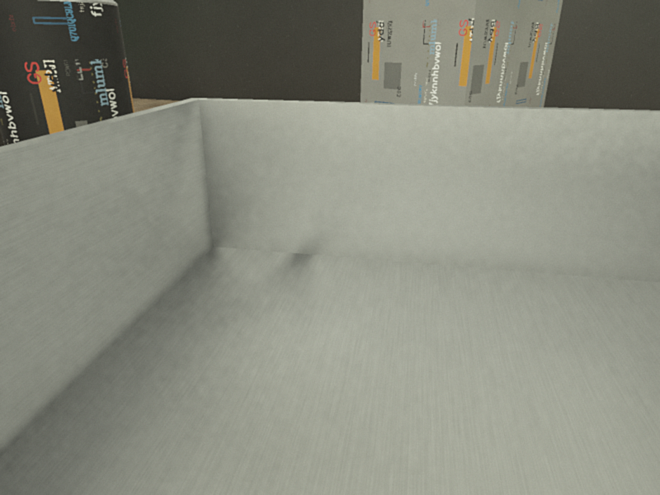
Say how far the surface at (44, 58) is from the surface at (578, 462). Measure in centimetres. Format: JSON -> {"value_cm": 25.9}
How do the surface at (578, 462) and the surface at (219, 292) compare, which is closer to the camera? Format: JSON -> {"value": "surface at (578, 462)"}
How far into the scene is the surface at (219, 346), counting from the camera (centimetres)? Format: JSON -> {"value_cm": 16.7}
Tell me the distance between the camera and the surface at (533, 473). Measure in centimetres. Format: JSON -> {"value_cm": 11.9}
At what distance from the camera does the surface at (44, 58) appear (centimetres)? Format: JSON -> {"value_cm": 21.8}
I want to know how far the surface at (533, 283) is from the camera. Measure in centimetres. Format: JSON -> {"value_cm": 21.1}
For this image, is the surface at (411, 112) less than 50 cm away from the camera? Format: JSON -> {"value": true}
